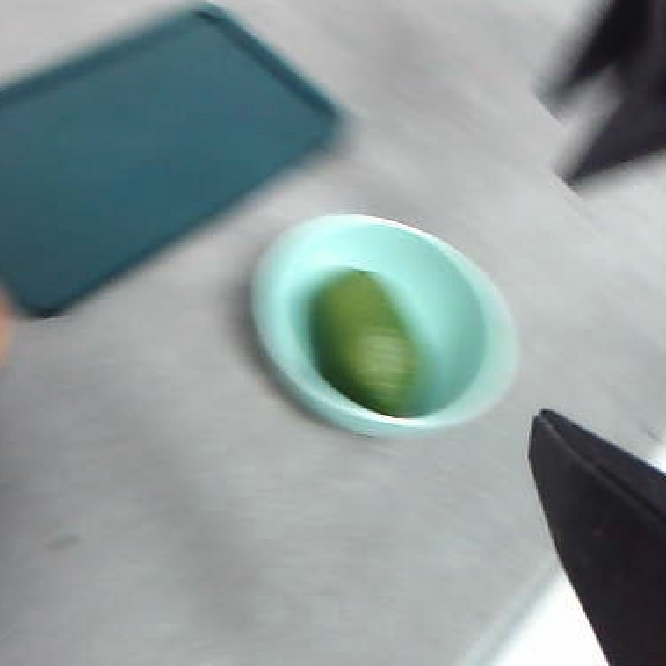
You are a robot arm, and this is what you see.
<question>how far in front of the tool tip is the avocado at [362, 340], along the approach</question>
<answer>Approximately 26 cm</answer>
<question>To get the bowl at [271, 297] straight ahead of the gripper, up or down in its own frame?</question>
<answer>Down</answer>
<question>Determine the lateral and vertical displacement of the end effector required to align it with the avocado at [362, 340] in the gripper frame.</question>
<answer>Right 6 cm; down 11 cm</answer>
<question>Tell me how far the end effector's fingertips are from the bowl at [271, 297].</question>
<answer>Approximately 30 cm</answer>
